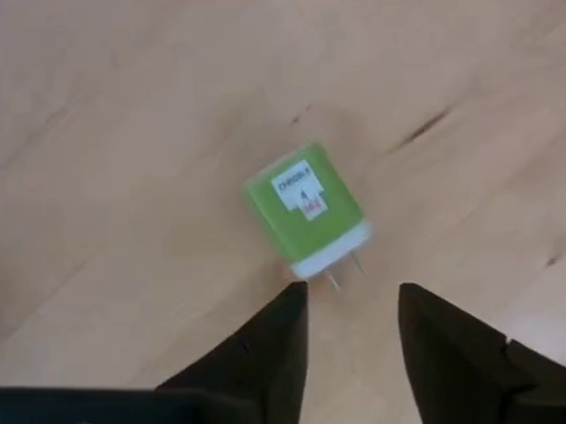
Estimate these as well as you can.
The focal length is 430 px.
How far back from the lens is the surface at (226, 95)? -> 6.1 inches
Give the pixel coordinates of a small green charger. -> (305, 210)
